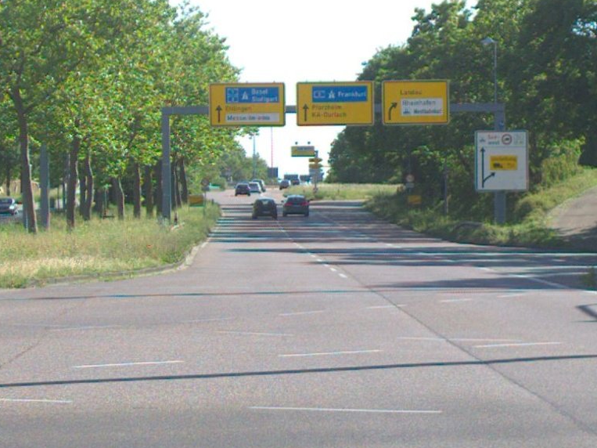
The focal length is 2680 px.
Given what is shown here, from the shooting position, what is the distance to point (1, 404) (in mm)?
20339

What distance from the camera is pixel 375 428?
61.1 feet

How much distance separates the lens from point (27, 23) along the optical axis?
259 feet

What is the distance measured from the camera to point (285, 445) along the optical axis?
17264 millimetres

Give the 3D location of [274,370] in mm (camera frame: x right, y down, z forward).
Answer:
(-228, 1365, 25238)

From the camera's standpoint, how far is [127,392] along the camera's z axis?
21944mm

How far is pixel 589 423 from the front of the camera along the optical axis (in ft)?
63.4

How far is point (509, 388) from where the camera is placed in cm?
2264

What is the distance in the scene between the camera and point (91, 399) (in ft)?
69.1

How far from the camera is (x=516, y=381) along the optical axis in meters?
23.5
